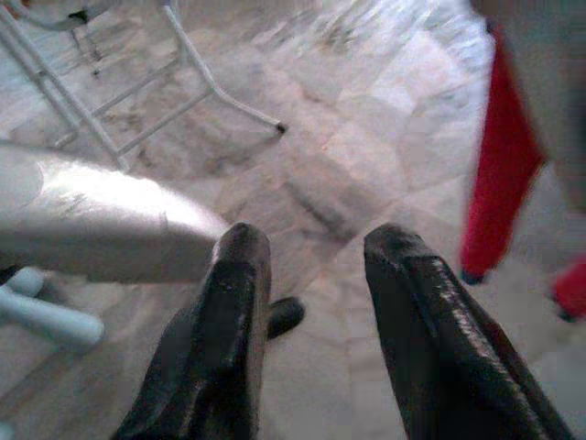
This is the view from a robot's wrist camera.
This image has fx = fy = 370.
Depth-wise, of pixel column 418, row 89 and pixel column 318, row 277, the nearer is pixel column 318, row 277.
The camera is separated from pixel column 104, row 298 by 84.9 centimetres.
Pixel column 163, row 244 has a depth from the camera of 28.2 centimetres.
